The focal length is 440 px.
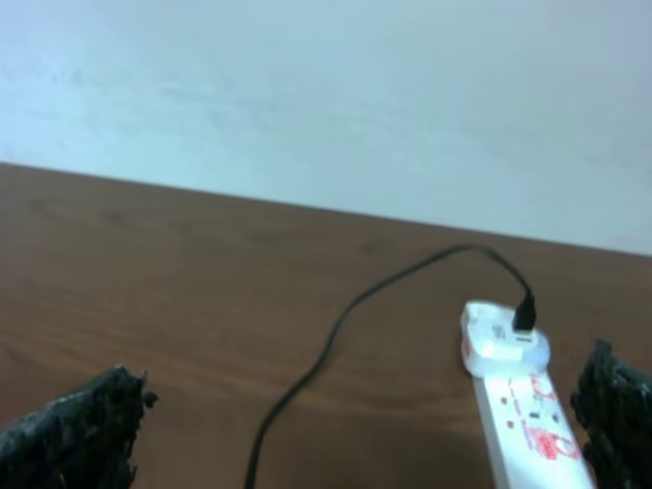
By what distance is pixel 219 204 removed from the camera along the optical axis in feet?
2.124

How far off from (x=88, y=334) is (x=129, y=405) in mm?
380

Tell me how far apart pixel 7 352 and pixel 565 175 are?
658 millimetres

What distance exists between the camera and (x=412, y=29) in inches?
20.30

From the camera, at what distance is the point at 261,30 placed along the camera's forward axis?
1.762ft

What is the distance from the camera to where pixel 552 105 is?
538 mm

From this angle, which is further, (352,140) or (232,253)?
(352,140)

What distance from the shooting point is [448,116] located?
560 mm

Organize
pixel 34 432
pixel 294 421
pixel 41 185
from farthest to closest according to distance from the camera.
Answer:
pixel 41 185
pixel 294 421
pixel 34 432

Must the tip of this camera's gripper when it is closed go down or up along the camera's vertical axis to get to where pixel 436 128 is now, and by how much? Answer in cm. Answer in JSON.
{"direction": "up", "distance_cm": 18.7}

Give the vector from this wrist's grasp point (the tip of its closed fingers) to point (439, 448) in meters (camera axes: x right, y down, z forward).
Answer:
(0.085, 0.125, 0.245)

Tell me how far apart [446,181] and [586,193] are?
19.3cm

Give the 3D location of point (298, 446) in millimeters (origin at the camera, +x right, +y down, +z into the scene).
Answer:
(-21, 153, 336)

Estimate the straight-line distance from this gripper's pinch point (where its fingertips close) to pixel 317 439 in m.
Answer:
0.273

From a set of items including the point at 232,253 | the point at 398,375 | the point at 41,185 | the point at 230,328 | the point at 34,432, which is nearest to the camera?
the point at 34,432

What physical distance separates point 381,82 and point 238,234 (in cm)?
26.7

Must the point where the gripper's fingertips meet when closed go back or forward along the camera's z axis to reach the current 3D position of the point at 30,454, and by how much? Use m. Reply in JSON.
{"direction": "back", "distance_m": 0.030}

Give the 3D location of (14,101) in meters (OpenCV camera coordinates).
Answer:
(-0.434, -0.200, 0.629)

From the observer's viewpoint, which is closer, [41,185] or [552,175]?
[552,175]

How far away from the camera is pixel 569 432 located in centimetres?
33.2

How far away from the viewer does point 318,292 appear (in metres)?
0.493

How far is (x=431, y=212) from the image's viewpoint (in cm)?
63.3

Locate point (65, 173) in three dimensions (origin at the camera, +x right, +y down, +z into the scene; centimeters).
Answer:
(-39.6, -10.9, 68.7)

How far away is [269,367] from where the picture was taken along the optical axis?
39.8cm

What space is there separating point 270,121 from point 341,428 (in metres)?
0.406

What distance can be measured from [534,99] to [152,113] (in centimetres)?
50.3

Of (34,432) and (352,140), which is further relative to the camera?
(352,140)
